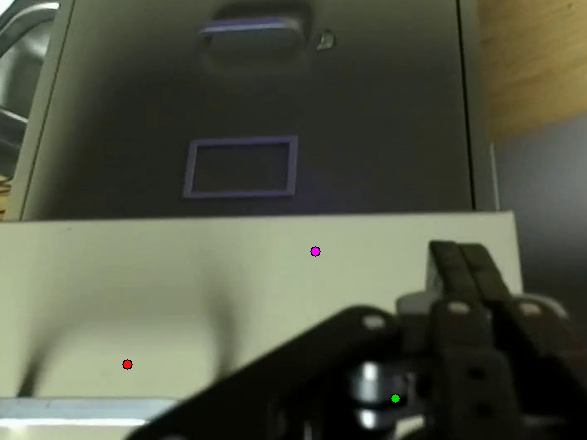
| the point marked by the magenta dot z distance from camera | 29 cm. |
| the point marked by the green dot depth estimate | 12 cm. |
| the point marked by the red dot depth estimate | 28 cm. |
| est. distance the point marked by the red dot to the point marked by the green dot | 18 cm. |
